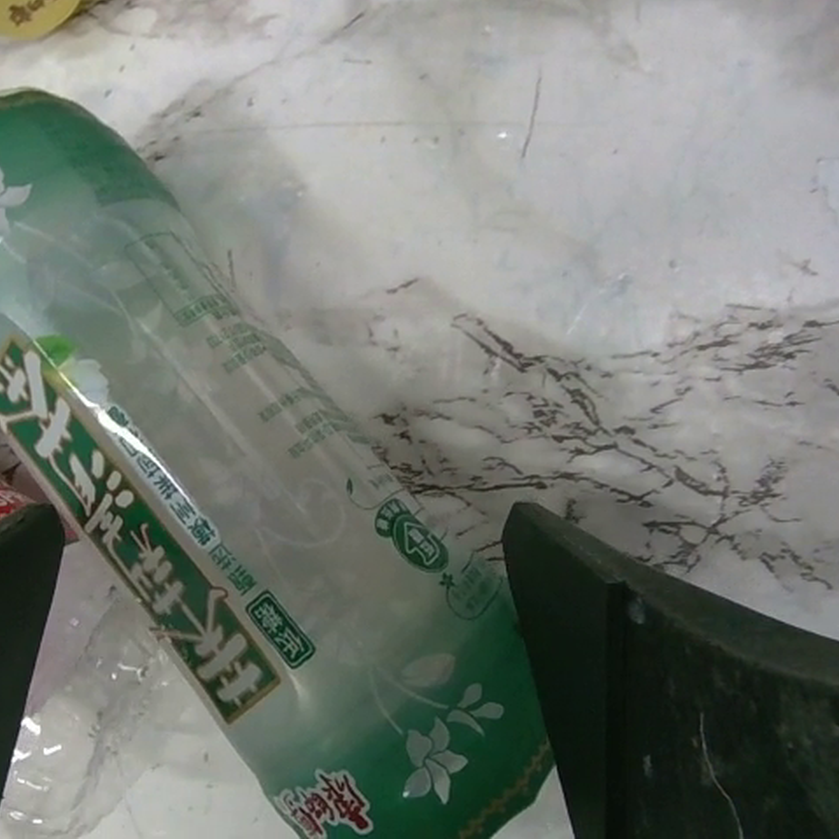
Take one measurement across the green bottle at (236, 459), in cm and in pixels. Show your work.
Physical span ≈ 5.4 cm
Opposite edges: (106, 558), (325, 392)
Apparent span = √((325 - 106)² + (558 - 392)²) = 275 px
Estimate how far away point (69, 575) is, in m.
0.220
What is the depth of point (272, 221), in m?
0.196
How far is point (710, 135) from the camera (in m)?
0.165
